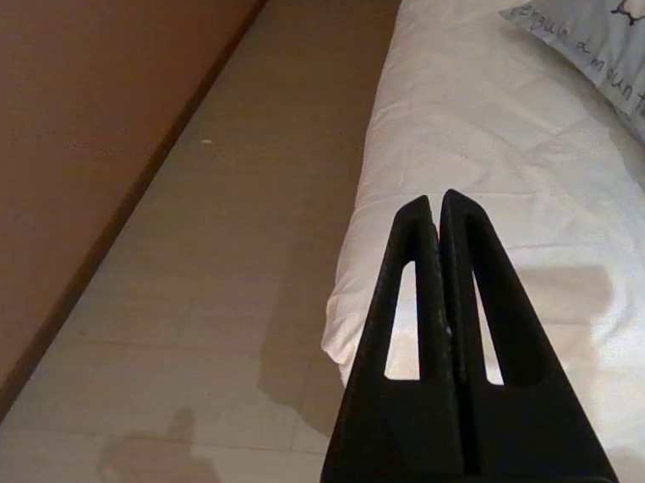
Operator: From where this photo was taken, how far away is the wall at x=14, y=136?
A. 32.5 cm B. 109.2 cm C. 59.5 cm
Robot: B.
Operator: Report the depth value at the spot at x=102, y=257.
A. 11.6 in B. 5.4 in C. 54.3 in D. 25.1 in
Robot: C.
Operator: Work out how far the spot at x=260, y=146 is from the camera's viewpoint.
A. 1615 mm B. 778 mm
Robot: A.
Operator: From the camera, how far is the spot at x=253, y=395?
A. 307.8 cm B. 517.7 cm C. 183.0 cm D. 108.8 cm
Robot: D.
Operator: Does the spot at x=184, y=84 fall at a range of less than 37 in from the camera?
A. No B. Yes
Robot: A.
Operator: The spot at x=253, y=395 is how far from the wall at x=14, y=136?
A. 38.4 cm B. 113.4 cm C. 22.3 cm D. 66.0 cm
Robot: D.
